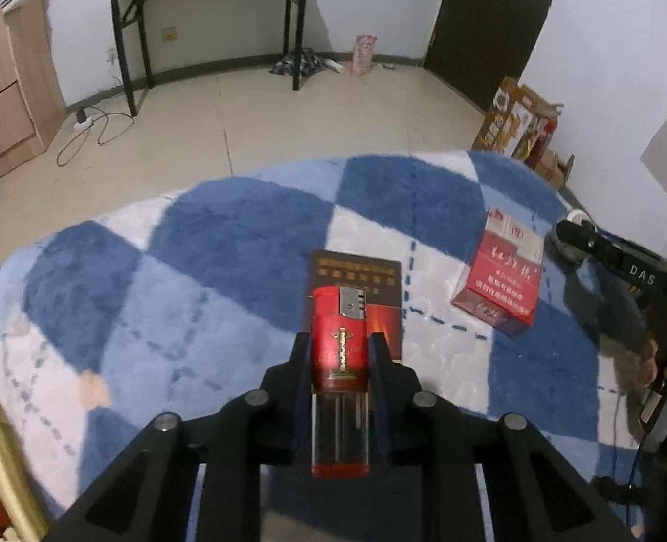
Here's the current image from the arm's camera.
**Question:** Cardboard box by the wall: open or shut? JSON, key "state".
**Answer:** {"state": "open"}

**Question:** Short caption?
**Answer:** Gripper holding a red lighter

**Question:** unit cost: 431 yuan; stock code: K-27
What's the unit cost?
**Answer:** The unit cost is 431 yuan.

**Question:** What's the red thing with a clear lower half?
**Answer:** a lighter

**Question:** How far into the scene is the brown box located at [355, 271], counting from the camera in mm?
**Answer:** 171 millimetres

